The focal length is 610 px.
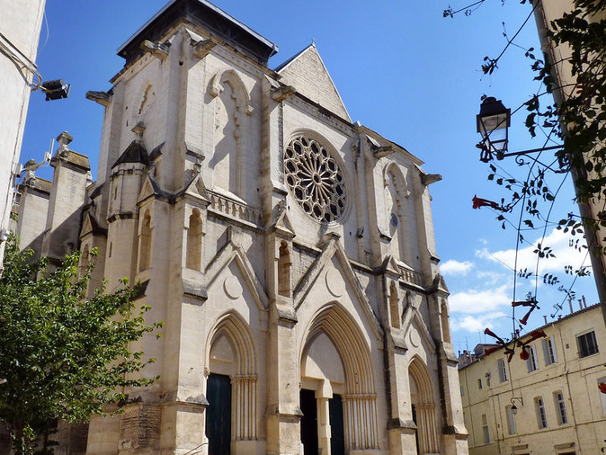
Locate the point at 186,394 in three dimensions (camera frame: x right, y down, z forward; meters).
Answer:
(-3.02, 4.33, 15.50)

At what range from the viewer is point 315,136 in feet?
80.2

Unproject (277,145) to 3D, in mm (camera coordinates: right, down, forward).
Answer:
(-919, -2916, 21632)

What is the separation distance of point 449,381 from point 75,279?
14.8 meters

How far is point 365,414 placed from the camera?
21092mm

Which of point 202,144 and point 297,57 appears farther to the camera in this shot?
point 297,57

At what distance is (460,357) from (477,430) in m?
9.77

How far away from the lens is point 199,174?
59.4 ft

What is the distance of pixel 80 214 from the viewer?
21.5m

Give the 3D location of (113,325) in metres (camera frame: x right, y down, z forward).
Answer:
(-3.31, 1.70, 10.42)

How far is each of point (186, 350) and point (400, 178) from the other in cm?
1496

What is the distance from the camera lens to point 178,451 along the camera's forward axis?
1475 centimetres

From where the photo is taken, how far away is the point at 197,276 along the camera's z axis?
17072mm

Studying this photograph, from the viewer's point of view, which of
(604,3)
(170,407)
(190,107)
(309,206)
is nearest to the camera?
(604,3)

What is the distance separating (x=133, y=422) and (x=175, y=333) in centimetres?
248

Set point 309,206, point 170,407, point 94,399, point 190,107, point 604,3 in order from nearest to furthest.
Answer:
point 604,3, point 94,399, point 170,407, point 190,107, point 309,206

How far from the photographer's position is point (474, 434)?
113 ft

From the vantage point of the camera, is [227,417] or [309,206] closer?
[227,417]

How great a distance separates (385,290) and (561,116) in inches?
776

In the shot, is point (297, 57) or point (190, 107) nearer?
point (190, 107)

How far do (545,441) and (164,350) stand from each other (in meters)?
19.9

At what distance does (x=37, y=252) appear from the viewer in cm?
2114

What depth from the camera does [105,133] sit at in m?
22.3
